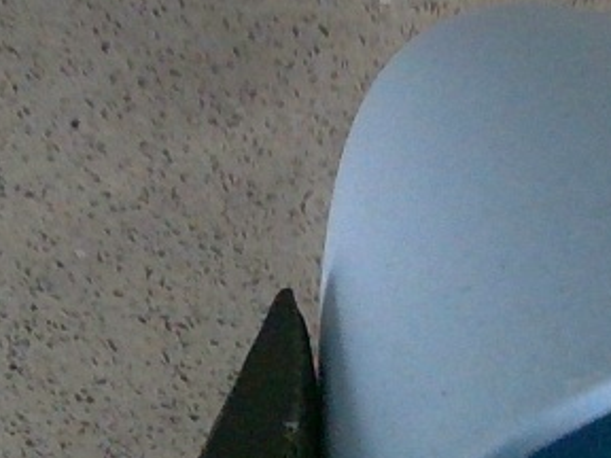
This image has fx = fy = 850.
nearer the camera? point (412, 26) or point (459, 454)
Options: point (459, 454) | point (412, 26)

point (459, 454)

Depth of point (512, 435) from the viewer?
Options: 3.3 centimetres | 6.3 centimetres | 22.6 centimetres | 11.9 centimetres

6.3 centimetres

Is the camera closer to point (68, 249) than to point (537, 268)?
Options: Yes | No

No

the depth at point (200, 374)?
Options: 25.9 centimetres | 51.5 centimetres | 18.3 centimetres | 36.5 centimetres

25.9 centimetres

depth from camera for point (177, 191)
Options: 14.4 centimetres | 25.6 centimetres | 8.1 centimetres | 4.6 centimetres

25.6 centimetres

